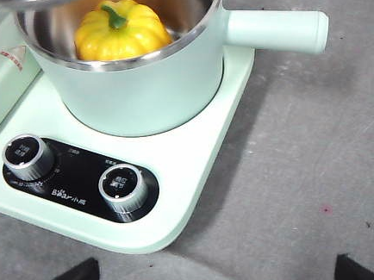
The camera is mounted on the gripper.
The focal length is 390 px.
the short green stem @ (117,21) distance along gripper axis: 243 mm.
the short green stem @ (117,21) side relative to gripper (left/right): Left.
